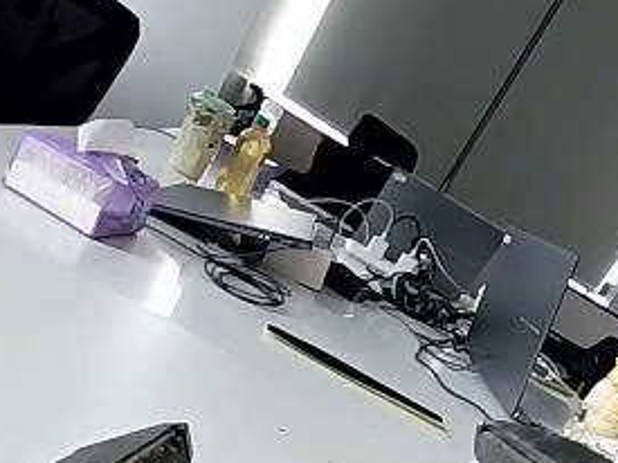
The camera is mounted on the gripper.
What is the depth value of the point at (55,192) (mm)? 660mm
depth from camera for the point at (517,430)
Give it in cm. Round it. 9cm
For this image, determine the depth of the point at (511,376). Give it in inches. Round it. 37in
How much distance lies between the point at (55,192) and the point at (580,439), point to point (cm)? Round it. 65cm
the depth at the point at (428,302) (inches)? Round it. 49in
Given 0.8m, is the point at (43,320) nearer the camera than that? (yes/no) yes
